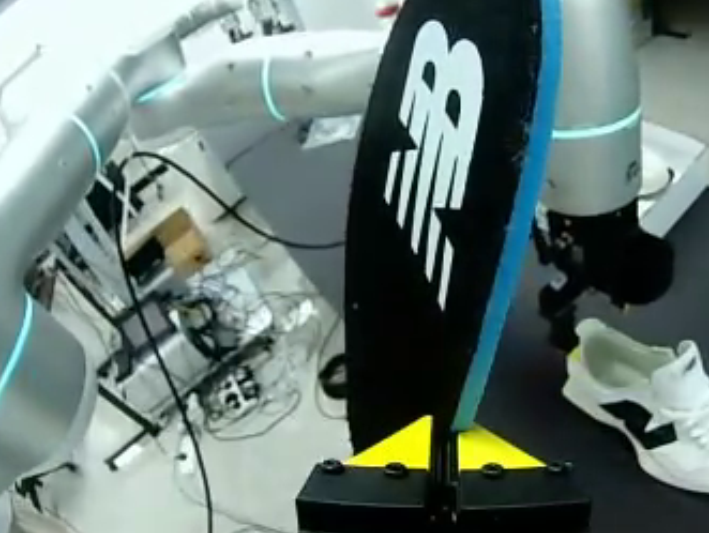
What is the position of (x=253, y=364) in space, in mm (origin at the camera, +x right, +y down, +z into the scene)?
(-467, 440, 1998)

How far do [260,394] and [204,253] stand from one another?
4.003ft

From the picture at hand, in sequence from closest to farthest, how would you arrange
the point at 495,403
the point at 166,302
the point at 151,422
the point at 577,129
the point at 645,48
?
the point at 577,129
the point at 495,403
the point at 151,422
the point at 166,302
the point at 645,48

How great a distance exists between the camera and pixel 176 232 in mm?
2861

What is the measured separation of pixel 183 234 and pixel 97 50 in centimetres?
237.1

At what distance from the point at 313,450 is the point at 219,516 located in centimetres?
48.8

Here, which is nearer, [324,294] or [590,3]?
[590,3]

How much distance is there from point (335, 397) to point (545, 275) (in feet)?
3.841

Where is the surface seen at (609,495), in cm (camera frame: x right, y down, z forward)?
(28.5, 27.6, 42.1)

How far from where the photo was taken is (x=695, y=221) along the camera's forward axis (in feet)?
2.038

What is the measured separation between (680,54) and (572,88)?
3503mm

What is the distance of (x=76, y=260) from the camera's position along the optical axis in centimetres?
175.4

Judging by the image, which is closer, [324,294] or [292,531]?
[324,294]

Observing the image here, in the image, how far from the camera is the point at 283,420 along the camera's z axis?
171.8cm

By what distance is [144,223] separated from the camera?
395.6 centimetres

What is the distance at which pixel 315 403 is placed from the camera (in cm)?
171.3

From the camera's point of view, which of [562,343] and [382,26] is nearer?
[562,343]

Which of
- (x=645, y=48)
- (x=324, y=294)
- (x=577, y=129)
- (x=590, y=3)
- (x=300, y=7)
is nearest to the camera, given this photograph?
(x=590, y=3)

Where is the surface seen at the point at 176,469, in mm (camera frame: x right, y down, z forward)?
(-821, 876, 1754)

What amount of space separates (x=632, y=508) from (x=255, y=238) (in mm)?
2661

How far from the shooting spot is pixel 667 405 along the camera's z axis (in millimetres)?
385

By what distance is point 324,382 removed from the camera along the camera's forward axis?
1.741 metres

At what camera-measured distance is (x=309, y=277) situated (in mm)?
962
